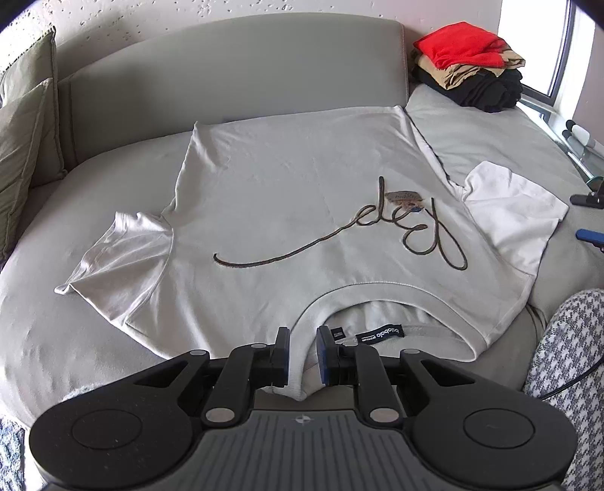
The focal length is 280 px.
Depth reading at the grey sofa at (234, 76) (centimetres)? Round it. Number only.
48
When you look at this photo, can you tell me which of the two, the white T-shirt at (295, 212) or the point at (410, 395), is positioned farther away from the camera that took it?
white T-shirt at (295, 212)
Is the point at (140, 162) more remote from the camera than the point at (222, 343)? Answer yes or no.
Yes
Judge whether the point at (338, 357) lies more than 4.9 centimetres away from the camera. Answer yes or no.
Yes
Is the camera more than 11 centimetres away from the point at (475, 295)? Answer yes or no.
Yes
Has the point at (240, 228) got more than 15 centimetres of space between it and the camera? Answer yes or no.
Yes
Quick one: depth of the point at (397, 156) (centimetres)? Round it. Number only.
41
